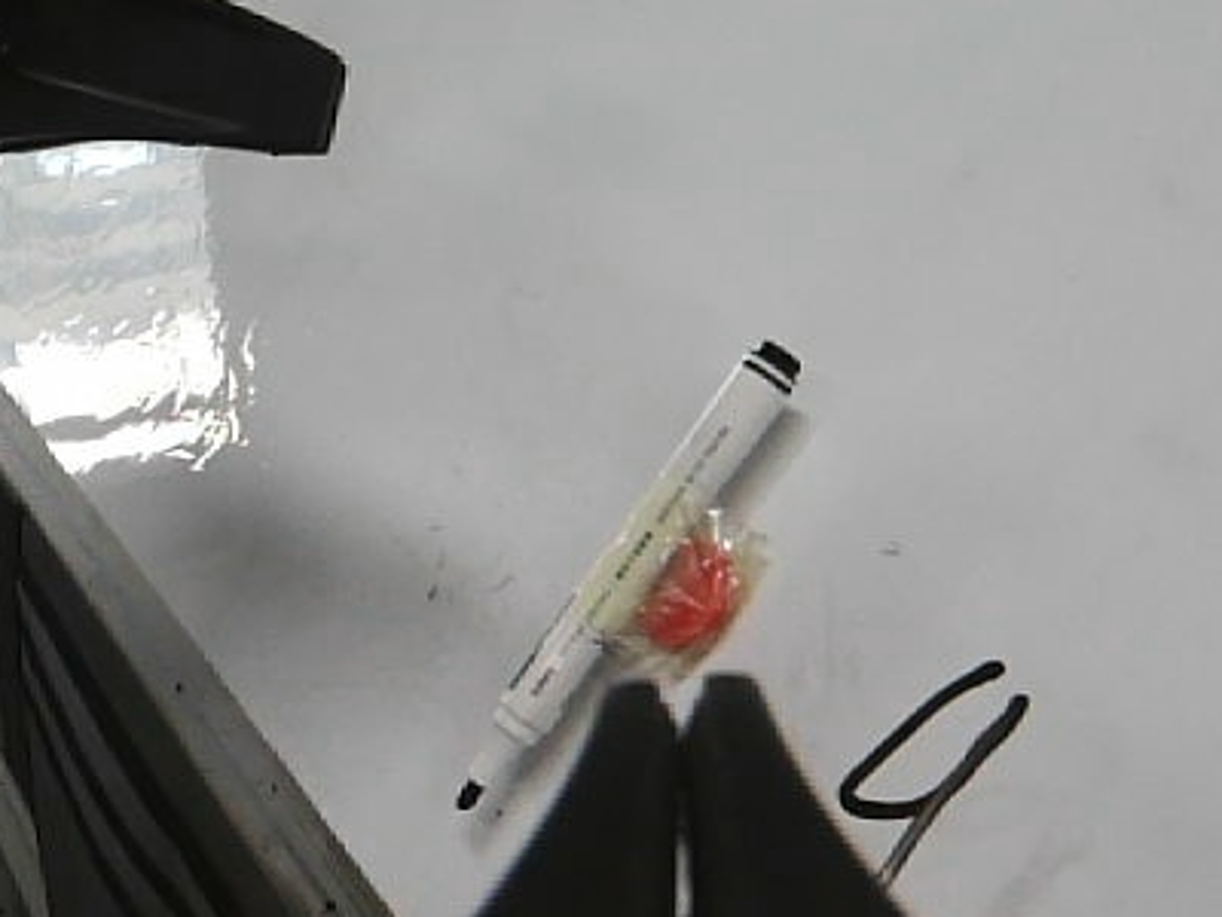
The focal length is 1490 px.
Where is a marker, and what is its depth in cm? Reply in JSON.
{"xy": [746, 408], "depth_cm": 38.5}
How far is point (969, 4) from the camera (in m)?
0.438
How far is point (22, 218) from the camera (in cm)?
72.2
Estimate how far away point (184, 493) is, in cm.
52.2
